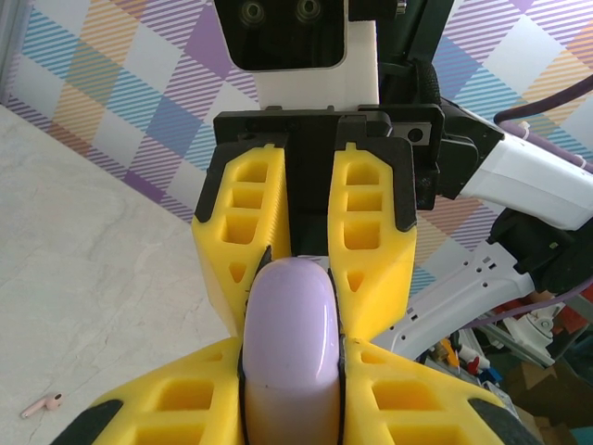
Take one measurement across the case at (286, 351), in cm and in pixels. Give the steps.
Physical size ≈ 1.9 cm
Edge pixels: (243, 351), (339, 351)
Size in pixels = 339 - 243 = 96 px
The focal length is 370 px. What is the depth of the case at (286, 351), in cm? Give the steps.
Depth = focal length * physical size / size in pixels = 370 * 1.9 / 96 = 7.3 cm
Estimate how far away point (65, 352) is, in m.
0.387
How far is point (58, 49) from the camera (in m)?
0.672
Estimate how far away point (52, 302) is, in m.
0.421
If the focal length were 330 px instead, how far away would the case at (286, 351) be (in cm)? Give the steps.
Depth = focal length * physical size / size in pixels = 330 * 1.9 / 96 = 6.5 cm
